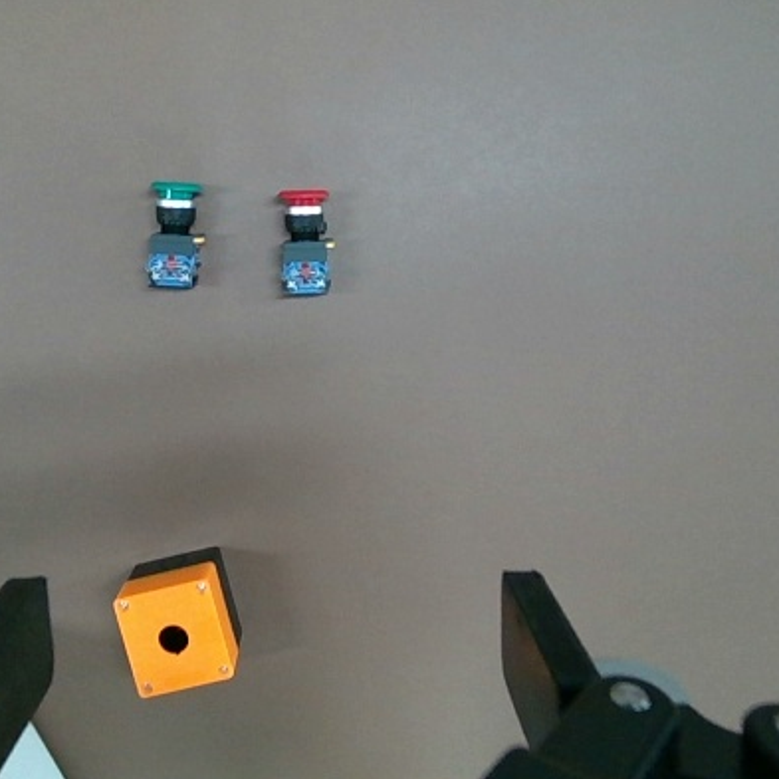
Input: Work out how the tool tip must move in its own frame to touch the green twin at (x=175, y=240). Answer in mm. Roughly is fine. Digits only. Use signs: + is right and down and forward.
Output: [-97, -62, 412]
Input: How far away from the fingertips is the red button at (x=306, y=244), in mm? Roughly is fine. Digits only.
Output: 415
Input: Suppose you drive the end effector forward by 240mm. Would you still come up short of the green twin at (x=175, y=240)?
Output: Yes
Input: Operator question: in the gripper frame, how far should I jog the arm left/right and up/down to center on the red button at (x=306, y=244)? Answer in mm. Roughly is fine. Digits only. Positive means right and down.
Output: [-1, -59]
